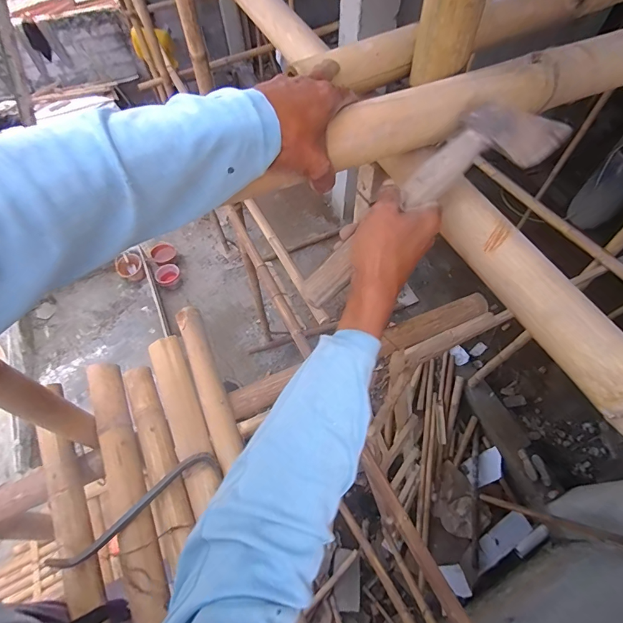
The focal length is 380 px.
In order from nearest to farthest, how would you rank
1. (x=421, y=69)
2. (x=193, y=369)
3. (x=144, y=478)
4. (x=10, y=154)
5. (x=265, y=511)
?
(x=10, y=154)
(x=265, y=511)
(x=421, y=69)
(x=144, y=478)
(x=193, y=369)

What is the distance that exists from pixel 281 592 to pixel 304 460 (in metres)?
0.088

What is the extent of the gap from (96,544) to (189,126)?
2.336 feet

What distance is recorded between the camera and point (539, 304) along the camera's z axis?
1.121 ft

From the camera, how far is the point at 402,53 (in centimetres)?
43.3

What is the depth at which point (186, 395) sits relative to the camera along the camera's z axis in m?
0.791

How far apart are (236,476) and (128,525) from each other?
0.491 meters

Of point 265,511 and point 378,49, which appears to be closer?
point 265,511

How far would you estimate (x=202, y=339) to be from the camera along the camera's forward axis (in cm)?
85.1

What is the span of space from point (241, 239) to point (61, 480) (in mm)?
1512

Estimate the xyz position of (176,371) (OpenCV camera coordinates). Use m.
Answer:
(-0.288, 0.129, 0.816)

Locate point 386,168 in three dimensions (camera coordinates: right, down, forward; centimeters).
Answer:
(8.5, -16.1, 42.2)

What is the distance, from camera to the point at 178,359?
2.714ft

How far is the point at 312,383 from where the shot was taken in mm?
331

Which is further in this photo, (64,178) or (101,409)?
(101,409)

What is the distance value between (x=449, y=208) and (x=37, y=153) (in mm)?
352

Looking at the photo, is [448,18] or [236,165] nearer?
[236,165]

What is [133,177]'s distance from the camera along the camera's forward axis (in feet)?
0.884

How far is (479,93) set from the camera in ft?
1.251

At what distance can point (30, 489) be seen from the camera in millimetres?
772

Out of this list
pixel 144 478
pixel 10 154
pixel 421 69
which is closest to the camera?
pixel 10 154

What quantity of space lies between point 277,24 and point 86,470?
0.887m

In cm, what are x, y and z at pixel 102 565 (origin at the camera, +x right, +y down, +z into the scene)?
(-35.5, 43.2, 65.9)
